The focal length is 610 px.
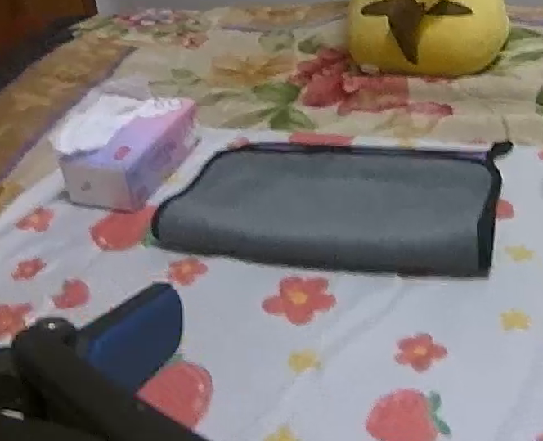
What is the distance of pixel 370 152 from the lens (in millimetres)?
631

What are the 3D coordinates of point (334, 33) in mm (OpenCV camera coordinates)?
(103, -320, 1005)

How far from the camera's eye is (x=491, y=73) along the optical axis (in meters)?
0.835

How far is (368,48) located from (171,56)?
37.7 cm

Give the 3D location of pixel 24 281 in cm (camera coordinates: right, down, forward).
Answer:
(-23.5, 6.1, 53.8)

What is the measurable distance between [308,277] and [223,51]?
0.648 m

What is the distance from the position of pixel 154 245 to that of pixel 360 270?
0.195m

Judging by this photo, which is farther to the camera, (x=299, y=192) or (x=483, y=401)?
(x=299, y=192)

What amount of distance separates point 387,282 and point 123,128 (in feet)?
1.079

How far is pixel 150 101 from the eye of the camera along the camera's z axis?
2.241 ft

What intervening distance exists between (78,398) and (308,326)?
38.3 centimetres

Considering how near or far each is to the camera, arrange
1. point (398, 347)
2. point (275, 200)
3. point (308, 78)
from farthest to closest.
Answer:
point (308, 78), point (275, 200), point (398, 347)

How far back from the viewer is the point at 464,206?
519 millimetres

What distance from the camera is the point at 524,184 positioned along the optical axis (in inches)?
21.94

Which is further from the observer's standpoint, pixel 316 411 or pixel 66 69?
pixel 66 69

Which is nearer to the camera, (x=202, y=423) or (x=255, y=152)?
(x=202, y=423)

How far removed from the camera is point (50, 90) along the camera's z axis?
0.913 m

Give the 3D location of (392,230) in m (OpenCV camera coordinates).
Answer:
(0.101, 0.009, 0.499)

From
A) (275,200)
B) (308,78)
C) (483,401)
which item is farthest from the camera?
(308,78)

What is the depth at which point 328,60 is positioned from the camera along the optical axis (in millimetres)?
936

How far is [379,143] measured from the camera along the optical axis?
0.668 metres

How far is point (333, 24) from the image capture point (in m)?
1.033

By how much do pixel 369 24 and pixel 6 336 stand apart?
61.8 centimetres
